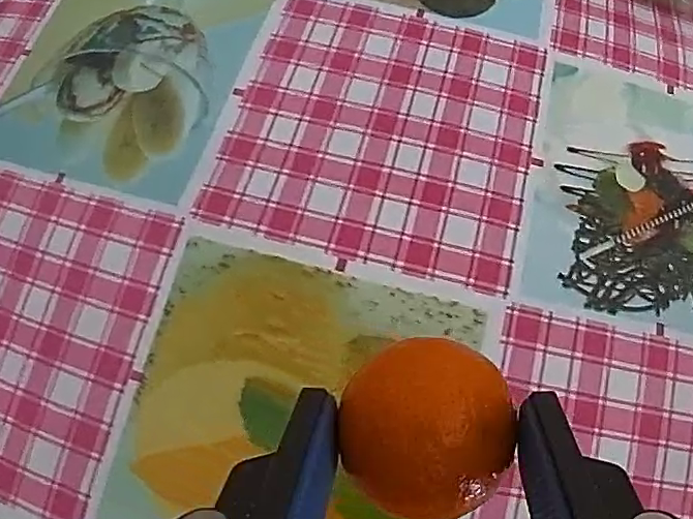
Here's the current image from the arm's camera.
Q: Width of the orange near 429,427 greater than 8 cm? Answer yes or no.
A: No.
